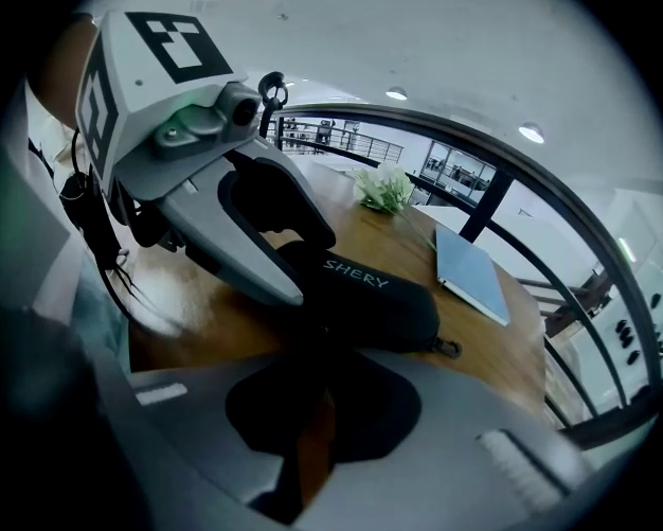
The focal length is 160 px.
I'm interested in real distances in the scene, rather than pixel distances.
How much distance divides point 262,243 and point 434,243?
32.1 cm

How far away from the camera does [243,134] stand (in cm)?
7.9

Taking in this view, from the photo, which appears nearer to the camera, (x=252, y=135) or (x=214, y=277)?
(x=252, y=135)

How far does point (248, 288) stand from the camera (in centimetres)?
7.9

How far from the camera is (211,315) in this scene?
0.406 feet

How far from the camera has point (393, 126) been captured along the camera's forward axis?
0.460m

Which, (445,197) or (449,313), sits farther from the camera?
(445,197)

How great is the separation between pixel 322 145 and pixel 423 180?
23.58 inches

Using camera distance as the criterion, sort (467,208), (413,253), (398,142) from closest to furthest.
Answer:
(413,253), (467,208), (398,142)

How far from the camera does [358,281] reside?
0.110m

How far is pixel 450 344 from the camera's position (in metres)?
0.138

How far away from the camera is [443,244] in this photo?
0.264m

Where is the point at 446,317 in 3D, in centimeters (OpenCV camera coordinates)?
(14.0, 6.4, 16.6)

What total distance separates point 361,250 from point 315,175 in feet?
1.223

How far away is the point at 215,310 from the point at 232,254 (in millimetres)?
100

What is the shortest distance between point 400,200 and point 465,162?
617.2cm

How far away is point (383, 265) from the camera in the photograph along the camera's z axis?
216 millimetres

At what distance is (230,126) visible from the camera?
0.065m

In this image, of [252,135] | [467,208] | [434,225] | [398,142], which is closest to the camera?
[252,135]

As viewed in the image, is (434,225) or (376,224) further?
(434,225)

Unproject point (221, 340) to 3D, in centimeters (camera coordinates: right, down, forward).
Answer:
(-9.1, 6.3, 11.1)

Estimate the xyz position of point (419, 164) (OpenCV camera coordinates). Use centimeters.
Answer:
(316.8, -360.0, 473.8)

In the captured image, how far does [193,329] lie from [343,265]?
144 mm
